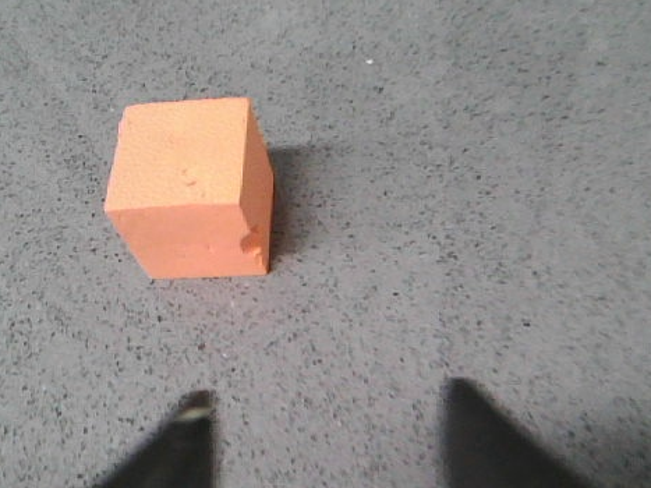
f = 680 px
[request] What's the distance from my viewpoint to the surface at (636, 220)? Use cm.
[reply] 32.7 centimetres
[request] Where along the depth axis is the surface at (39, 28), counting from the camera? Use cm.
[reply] 45.6 centimetres
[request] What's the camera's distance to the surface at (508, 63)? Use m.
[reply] 0.388 metres
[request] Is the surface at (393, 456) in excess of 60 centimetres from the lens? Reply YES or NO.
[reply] NO
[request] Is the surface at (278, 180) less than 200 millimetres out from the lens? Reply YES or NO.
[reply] NO
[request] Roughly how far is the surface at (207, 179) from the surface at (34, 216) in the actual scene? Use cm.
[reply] 13.4 centimetres
